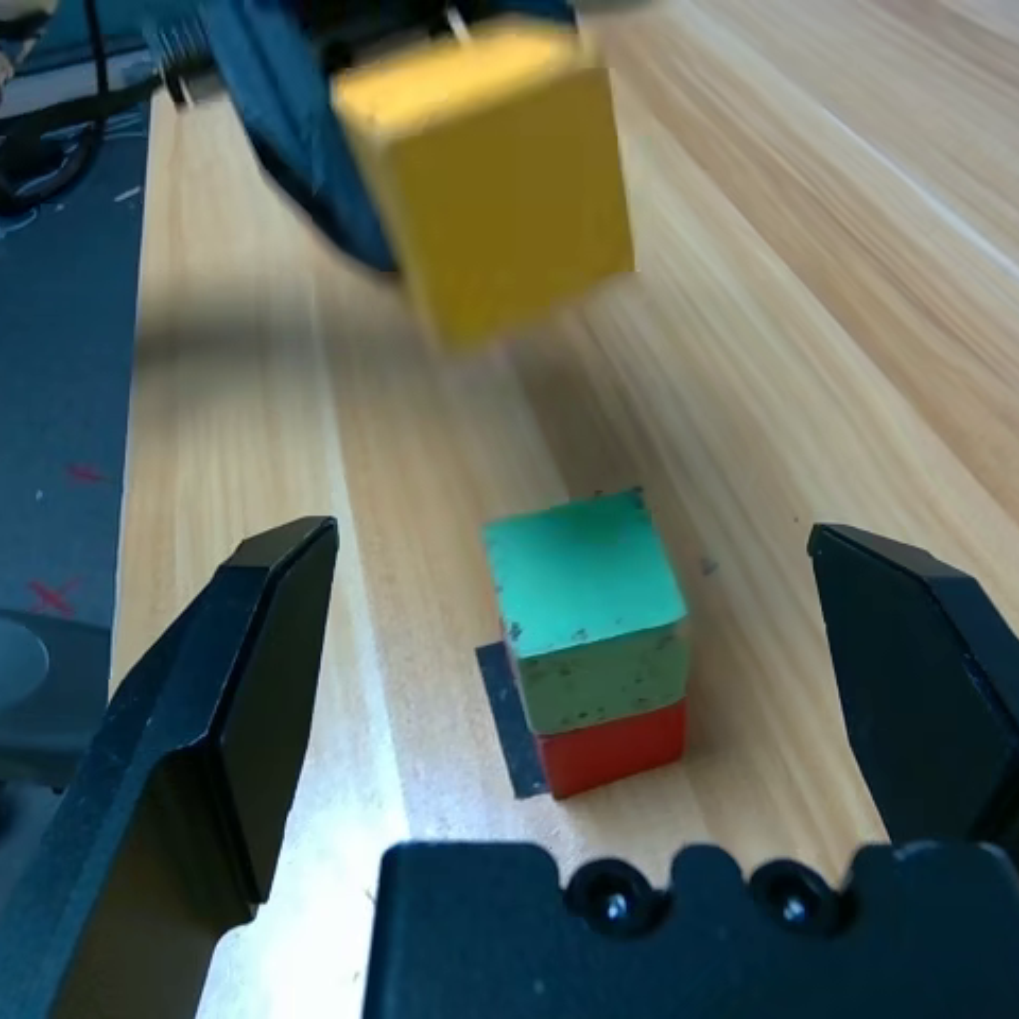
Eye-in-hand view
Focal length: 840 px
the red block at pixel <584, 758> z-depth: 22.1 centimetres
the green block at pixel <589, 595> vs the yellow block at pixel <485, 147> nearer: the yellow block
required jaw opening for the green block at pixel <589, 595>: 4.1 centimetres
